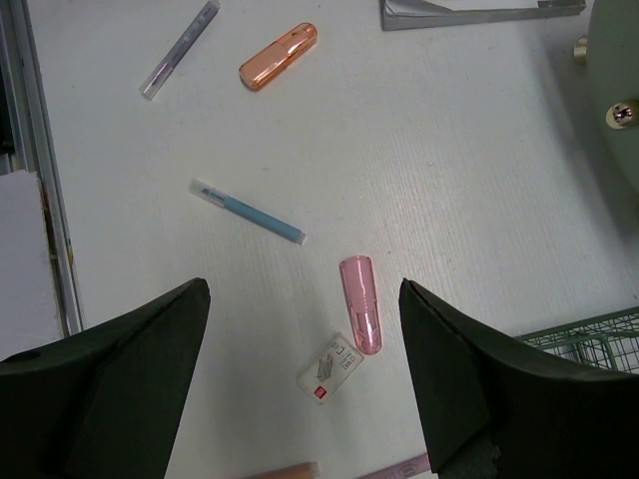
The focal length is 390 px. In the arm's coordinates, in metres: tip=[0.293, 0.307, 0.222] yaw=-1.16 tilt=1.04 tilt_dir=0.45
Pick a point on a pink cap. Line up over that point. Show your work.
Pink cap: at (355, 269)
Spot straight below the gripper: (326, 299)
Offset right in the image ≈ 0.026 m
Offset up in the image ≈ 0.026 m
Image right, in the arm's axes = (cos(yaw), sin(yaw)) = (cos(-1.16), sin(-1.16)) = (0.399, -0.917)
Image up, in the arm's axes = (-sin(yaw), cos(yaw)) = (0.917, 0.399)
Move = offset right × image right + offset up × image up = 0.026 × (0.399, -0.917) + 0.026 × (0.917, 0.399) = (0.034, -0.013) m
New position = tip + move = (0.293, 0.307) + (0.034, -0.013) = (0.327, 0.294) m
Distance to move = √(0.034² + (-0.013)²) = 0.036 m
Lined up before the move (within 0.02 m)? 0.036 ≥ 0.02, so no
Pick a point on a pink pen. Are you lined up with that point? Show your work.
Pink pen: at (417, 464)
Spot straight below the gripper: (326, 299)
Offset right in the image ≈ 0.078 m
Offset up in the image ≈ -0.138 m
Image right, in the arm's axes = (cos(yaw), sin(yaw)) = (cos(-1.16), sin(-1.16)) = (0.399, -0.917)
Image up, in the arm's axes = (-sin(yaw), cos(yaw)) = (0.917, 0.399)
Move = offset right × image right + offset up × image up = 0.078 × (0.399, -0.917) + (-0.138) × (0.917, 0.399) = (-0.095, -0.127) m
New position = tip + move = (0.293, 0.307) + (-0.095, -0.127) = (0.198, 0.180) m
Distance to move = √((-0.095)² + (-0.127)²) = 0.159 m
Lined up (within 0.02 m)? 0.159 ≥ 0.02, so no
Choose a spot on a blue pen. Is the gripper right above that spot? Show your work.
Blue pen: at (198, 189)
Spot straight below the gripper: (326, 299)
Offset right in the image ≈ -0.122 m
Offset up in the image ≈ 0.102 m
Image right, in the arm's axes = (cos(yaw), sin(yaw)) = (cos(-1.16), sin(-1.16)) = (0.399, -0.917)
Image up, in the arm's axes = (-sin(yaw), cos(yaw)) = (0.917, 0.399)
Move = offset right × image right + offset up × image up = -0.122 × (0.399, -0.917) + 0.102 × (0.917, 0.399) = (0.045, 0.153) m
New position = tip + move = (0.293, 0.307) + (0.045, 0.153) = (0.338, 0.460) m
Distance to move = √(0.045² + 0.153²) = 0.159 m
Lined up (within 0.02 m)? 0.159 ≥ 0.02, so no
